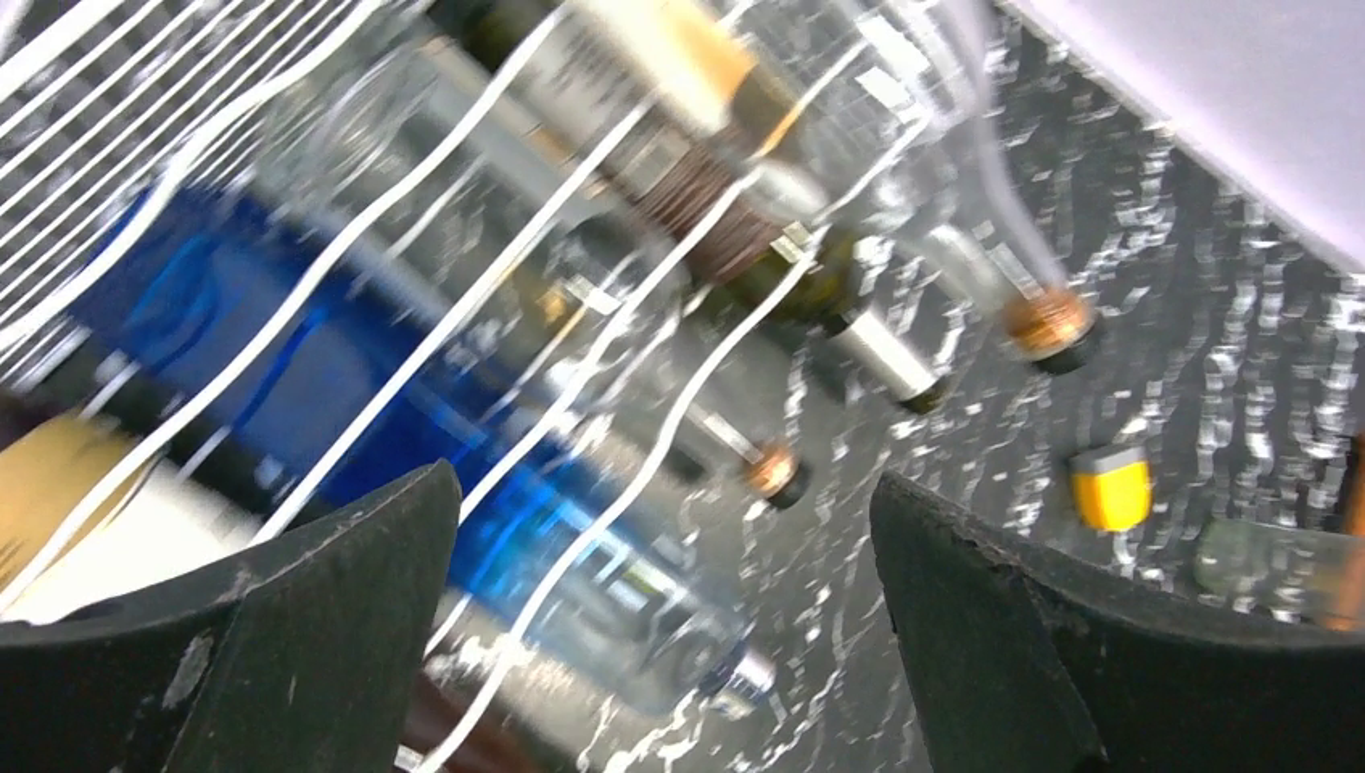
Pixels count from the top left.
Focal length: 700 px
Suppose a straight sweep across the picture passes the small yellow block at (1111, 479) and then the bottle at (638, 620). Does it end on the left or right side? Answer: left
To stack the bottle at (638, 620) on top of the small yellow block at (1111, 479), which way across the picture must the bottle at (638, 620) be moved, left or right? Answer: right
